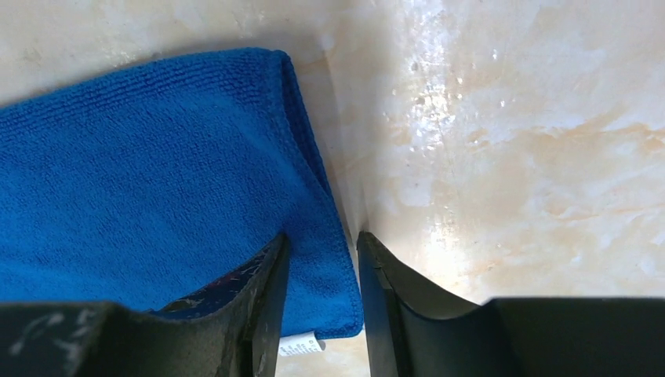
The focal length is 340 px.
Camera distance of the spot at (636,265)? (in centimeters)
Approximately 15.5 cm.
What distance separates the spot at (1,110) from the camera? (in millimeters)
114 mm from the camera.
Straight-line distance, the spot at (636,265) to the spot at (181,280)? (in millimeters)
~213 mm
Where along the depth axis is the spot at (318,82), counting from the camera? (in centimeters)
It's about 11.0 cm away.
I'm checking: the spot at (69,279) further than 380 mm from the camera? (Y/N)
N
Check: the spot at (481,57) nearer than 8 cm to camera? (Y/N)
N
